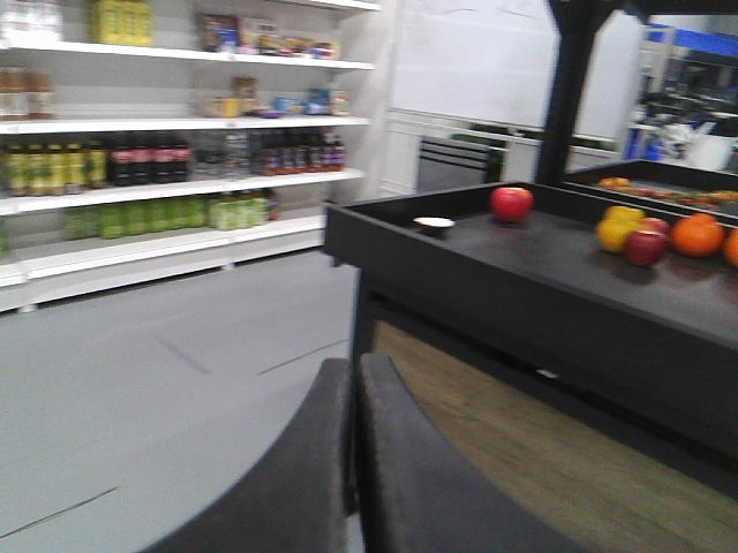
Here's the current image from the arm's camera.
The camera sees the spot at pixel 551,531 at a depth of 0.07 meters.
Out of the spot at pixel 32,126 and the spot at pixel 72,82, the one further from the camera is the spot at pixel 72,82.
The spot at pixel 501,23 sits 2.40 meters from the camera.
The spot at pixel 97,122 sits 2.34 meters from the camera.
Taking depth into account, the spot at pixel 501,23 and the spot at pixel 97,122 are 1.72 meters apart.
In this image, the spot at pixel 646,164 is behind the spot at pixel 250,454 by roughly 0.55 meters.
The segment joining the spot at pixel 551,531 and the spot at pixel 250,454 has a length of 1.60 meters.
